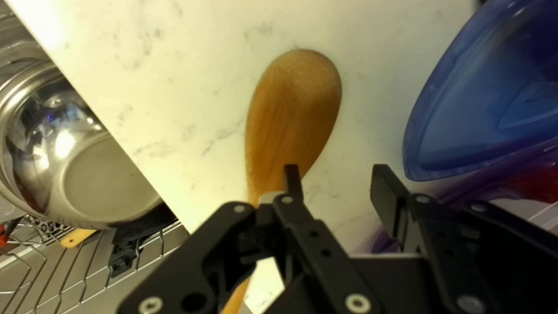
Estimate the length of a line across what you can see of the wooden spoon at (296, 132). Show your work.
Actual size ≈ 5.8 cm
Endpoints: (247, 117), (326, 142)
Apparent size = sqrt((326 - 247)^2 + (142 - 117)^2) = 83 px
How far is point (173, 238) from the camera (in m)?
0.490
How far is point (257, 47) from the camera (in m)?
0.190
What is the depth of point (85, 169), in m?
0.397
